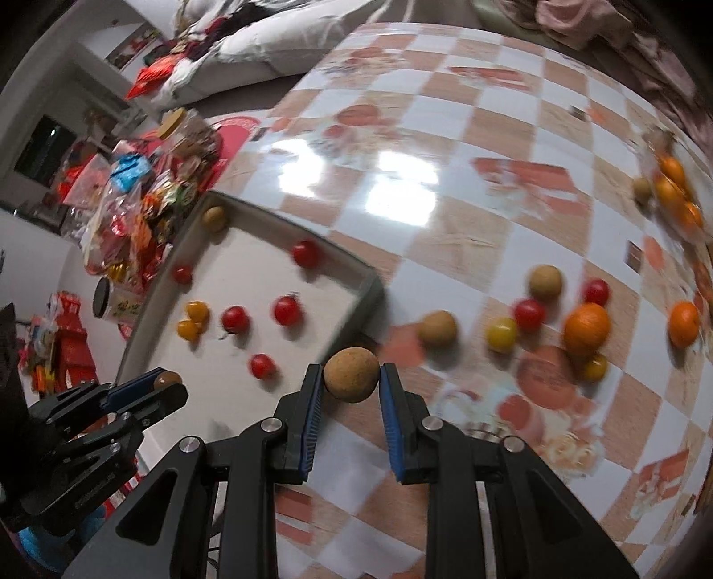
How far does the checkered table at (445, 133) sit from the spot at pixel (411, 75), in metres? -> 0.126
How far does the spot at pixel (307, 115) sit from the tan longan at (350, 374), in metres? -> 0.309
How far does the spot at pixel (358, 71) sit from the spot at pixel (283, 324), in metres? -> 0.344
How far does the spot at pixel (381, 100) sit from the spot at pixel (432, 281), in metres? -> 0.219
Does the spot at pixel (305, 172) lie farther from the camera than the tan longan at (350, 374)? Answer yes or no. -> Yes.
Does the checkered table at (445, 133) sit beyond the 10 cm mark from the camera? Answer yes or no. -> Yes.
